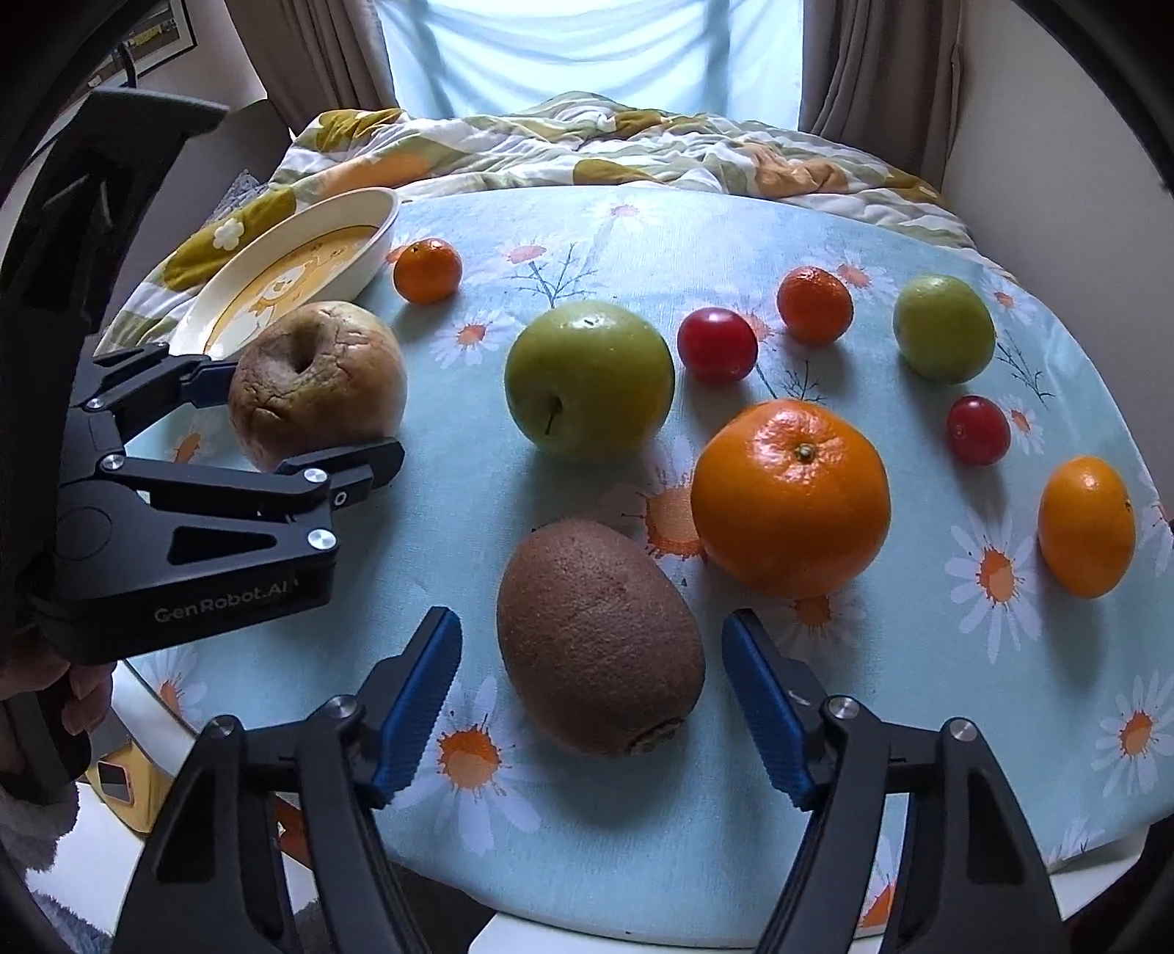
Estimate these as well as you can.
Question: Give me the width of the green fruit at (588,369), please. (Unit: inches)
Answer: 2.1 inches

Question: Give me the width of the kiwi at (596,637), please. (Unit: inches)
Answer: 1.8 inches

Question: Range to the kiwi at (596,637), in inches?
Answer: 3.8 inches

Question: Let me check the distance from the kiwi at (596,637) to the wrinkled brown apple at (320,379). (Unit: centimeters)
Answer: 11.6 centimeters

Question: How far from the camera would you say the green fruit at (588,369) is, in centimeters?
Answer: 12.2 centimeters

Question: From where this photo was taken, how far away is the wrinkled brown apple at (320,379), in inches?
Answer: 4.9 inches

